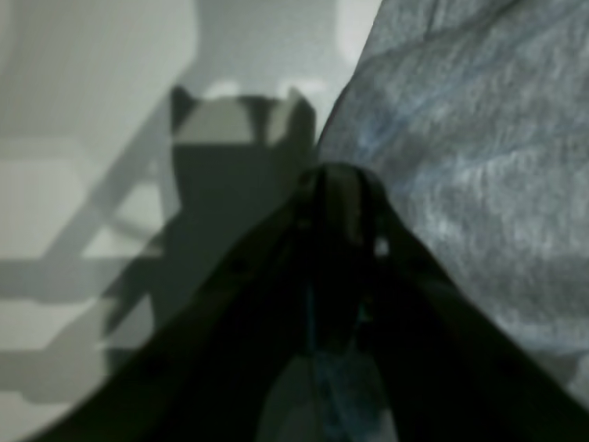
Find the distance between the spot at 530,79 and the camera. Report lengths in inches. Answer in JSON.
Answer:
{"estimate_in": 5.2}
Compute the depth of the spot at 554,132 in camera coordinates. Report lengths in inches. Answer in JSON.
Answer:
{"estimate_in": 5.4}
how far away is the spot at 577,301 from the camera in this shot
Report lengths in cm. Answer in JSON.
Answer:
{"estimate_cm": 14.4}
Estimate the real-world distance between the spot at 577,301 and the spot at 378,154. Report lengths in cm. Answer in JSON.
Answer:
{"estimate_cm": 8.9}
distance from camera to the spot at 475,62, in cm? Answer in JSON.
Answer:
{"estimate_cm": 13.2}
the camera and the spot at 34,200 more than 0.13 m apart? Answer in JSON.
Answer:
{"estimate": true}
